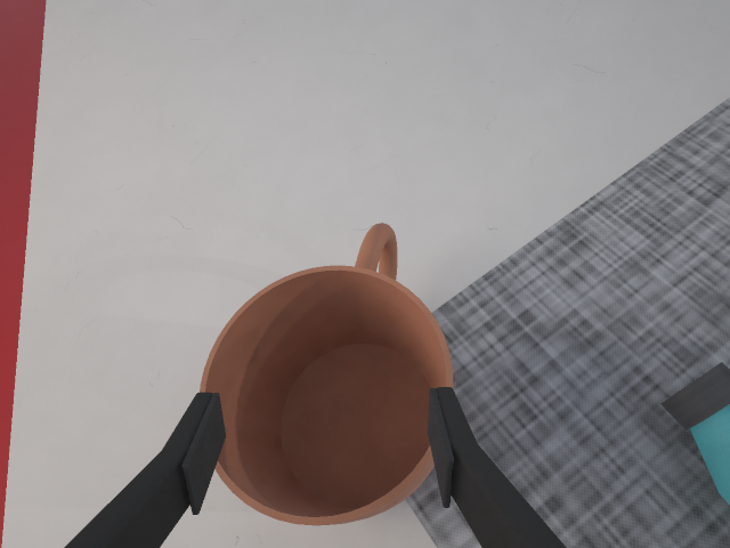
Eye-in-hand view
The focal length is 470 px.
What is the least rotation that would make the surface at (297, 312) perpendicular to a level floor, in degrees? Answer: 4°
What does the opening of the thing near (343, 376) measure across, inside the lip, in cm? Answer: 9.1 cm
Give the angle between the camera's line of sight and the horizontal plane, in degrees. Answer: 59°
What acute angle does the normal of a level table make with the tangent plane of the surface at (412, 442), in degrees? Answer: 90°
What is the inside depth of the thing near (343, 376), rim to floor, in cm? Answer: 7.1 cm
